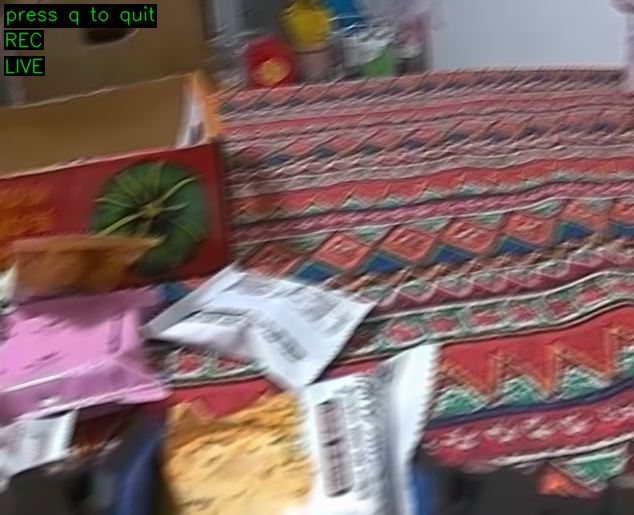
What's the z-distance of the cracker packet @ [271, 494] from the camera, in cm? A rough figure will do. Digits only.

11

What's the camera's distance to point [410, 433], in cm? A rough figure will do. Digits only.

12

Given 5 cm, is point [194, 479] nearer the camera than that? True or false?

false

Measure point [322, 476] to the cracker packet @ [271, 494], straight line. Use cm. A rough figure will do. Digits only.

1

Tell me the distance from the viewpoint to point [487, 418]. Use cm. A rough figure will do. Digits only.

23

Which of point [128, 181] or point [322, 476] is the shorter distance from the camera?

point [322, 476]

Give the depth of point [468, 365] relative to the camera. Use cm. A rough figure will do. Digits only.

26

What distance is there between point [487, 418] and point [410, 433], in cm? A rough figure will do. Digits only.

12

